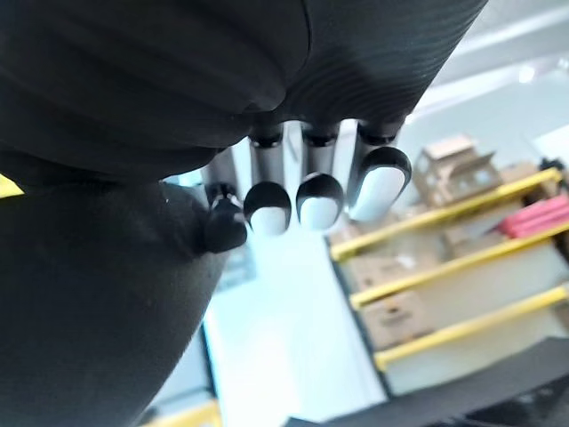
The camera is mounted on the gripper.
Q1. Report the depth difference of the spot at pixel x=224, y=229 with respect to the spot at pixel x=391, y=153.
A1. 20 mm

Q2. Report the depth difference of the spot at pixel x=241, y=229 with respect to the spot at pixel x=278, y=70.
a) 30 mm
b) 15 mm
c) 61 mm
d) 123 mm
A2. c)

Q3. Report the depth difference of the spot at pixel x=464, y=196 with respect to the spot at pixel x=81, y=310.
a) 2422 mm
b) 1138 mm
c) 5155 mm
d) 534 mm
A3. b)

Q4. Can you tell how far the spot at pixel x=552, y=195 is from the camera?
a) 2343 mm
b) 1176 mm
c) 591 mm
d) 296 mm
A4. b)

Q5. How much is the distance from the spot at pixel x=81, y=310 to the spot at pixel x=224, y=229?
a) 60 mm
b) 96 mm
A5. a)

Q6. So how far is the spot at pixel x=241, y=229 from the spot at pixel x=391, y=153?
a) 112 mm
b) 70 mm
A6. b)

